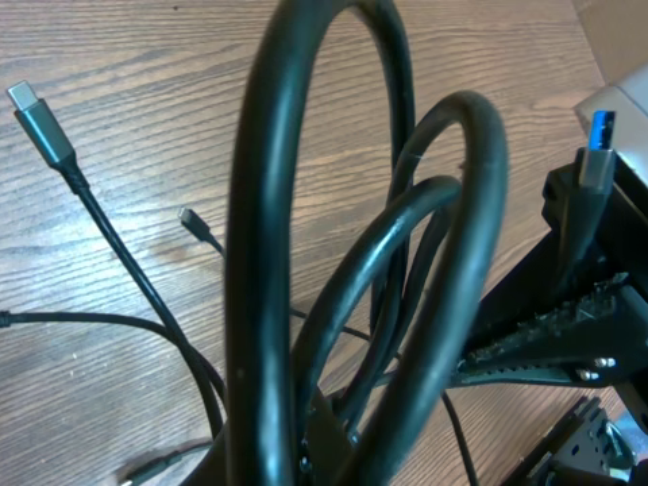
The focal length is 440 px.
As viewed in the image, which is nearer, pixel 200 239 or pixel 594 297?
pixel 594 297

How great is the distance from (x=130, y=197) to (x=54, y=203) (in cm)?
4.9

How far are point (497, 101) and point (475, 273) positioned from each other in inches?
23.65

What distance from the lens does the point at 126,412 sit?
27.9 centimetres

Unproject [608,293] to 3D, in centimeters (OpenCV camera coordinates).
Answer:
(9.1, 1.6, 14.7)

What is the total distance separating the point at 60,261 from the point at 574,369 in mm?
290

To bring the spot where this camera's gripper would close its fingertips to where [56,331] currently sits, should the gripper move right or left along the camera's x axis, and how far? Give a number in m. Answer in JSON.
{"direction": "left", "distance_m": 0.162}

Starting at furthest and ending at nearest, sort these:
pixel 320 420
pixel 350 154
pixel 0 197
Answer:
1. pixel 350 154
2. pixel 0 197
3. pixel 320 420

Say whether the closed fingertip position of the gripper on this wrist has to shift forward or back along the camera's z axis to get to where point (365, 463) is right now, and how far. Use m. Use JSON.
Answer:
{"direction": "back", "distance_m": 0.037}

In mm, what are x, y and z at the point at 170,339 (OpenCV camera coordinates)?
(-108, 68, 302)

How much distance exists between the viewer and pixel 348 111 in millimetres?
445

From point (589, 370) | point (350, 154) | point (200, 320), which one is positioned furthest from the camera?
point (350, 154)

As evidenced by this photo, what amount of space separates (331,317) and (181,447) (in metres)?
0.264

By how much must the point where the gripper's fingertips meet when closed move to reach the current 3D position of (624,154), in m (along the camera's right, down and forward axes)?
(0.083, -0.056, 0.021)

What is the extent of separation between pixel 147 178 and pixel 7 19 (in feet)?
0.467

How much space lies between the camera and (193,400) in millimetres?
305

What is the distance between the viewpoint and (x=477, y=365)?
16.5cm

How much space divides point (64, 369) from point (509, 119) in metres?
0.582

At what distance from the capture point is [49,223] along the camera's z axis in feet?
0.904

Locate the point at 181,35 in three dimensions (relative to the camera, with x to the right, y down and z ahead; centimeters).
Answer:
(-12.0, -17.4, 35.8)

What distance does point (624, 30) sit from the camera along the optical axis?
754mm

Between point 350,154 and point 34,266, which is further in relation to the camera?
point 350,154

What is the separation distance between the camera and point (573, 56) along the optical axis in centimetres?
74.2

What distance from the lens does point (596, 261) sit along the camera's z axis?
152mm

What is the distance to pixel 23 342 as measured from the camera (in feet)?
0.836

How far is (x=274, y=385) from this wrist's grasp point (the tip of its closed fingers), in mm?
43

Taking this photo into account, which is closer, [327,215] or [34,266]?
[34,266]
